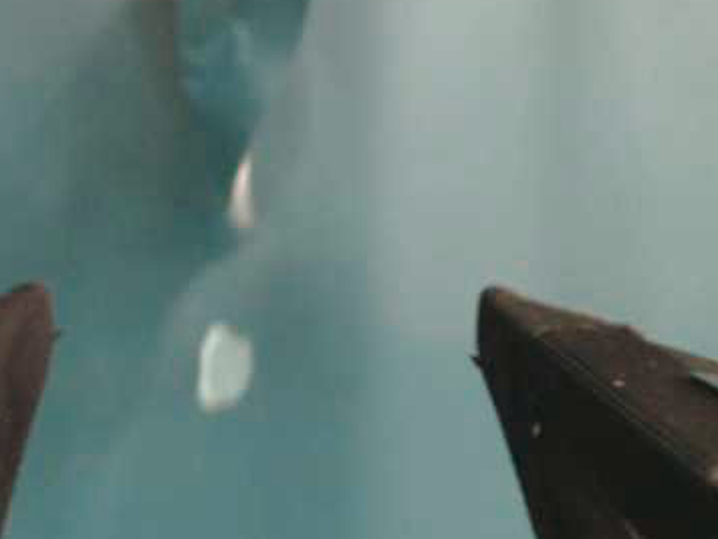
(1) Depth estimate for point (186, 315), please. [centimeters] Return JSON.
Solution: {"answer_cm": 29.0}
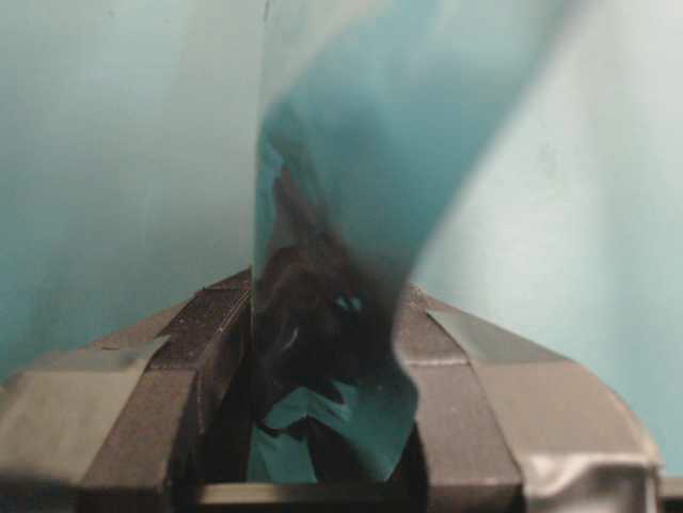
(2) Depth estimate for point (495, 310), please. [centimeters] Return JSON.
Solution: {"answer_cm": 16.7}
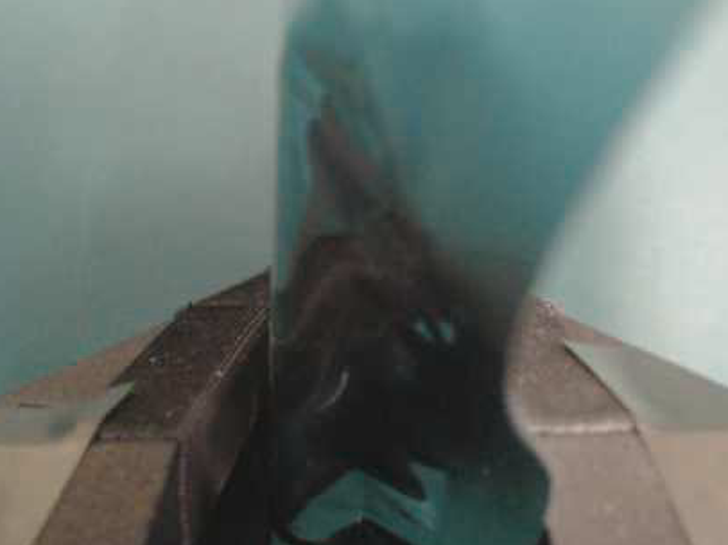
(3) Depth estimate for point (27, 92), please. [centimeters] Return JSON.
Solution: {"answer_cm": 17.8}
